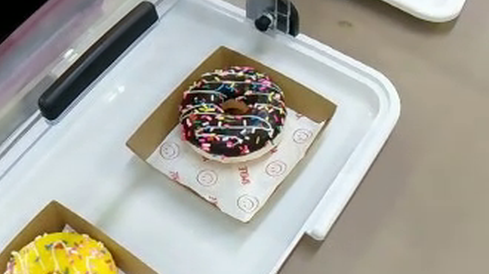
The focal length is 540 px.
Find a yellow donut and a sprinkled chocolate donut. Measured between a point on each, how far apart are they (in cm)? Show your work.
Yellow donut: pixel (74, 258), depth: about 40.8 cm
Sprinkled chocolate donut: pixel (233, 113), depth: about 45.5 cm
Gap across the image: about 17.4 cm
Depth gap = 45.5 - 40.8 = 4.7 cm
Total distance = sqrt(gap across the image^2 + depth gap^2) = sqrt(17.4^2 + 4.7^2) = 18.0 cm
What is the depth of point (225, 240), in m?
0.432
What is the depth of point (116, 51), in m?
0.300
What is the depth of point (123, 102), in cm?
51.3
